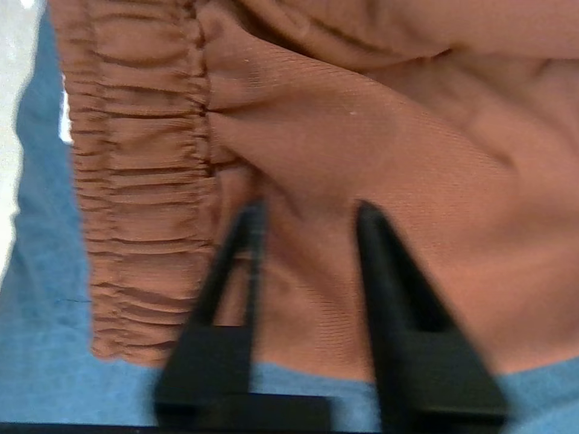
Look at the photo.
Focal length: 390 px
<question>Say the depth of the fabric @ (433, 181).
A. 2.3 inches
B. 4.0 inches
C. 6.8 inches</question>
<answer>C</answer>
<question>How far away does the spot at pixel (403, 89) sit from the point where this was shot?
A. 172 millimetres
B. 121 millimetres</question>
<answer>A</answer>
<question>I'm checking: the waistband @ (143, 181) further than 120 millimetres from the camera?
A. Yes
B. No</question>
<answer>A</answer>
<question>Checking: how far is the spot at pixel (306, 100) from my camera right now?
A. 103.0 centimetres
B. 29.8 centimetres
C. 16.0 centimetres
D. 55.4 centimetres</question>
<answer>C</answer>
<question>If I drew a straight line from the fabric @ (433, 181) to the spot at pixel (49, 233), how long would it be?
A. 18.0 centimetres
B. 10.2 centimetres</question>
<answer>A</answer>
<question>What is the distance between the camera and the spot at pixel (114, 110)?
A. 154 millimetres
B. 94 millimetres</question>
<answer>A</answer>
